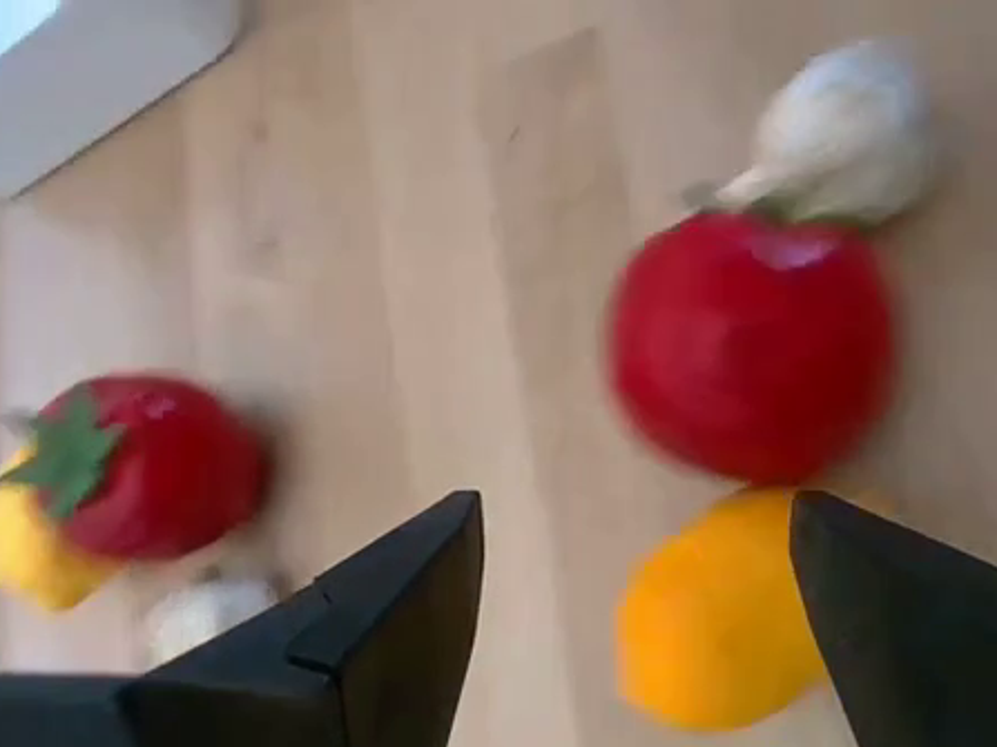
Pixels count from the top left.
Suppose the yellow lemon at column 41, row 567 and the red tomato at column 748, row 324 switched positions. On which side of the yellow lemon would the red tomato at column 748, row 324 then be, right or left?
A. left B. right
A.
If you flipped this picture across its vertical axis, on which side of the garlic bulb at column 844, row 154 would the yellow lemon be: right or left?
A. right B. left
A.
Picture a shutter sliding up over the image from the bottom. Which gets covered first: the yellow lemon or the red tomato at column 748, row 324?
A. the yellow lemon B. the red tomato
A.
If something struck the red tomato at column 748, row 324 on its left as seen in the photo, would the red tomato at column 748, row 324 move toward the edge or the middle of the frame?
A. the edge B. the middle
A.
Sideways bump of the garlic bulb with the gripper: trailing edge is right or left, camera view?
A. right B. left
B.
